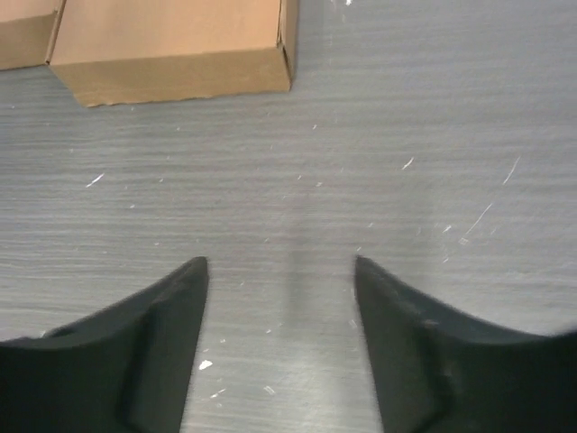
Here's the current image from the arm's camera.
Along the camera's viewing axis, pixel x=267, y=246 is 0.347 meters out.
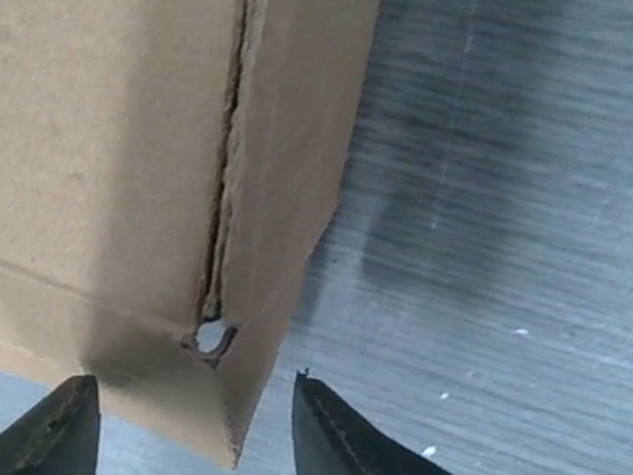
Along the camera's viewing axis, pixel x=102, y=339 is 0.125 meters out.
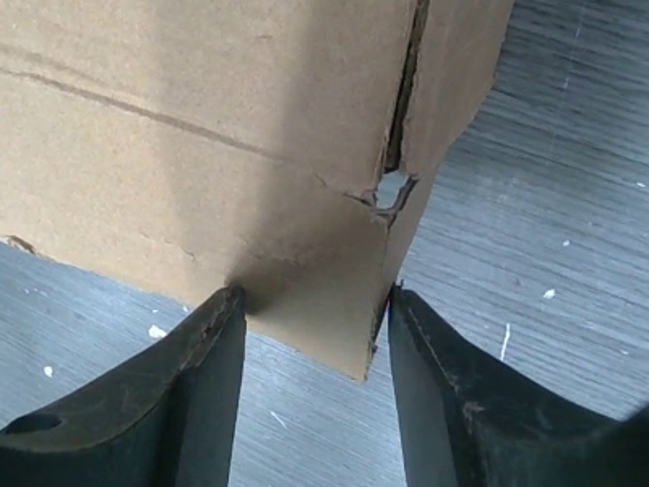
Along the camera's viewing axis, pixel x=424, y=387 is 0.095 meters out.
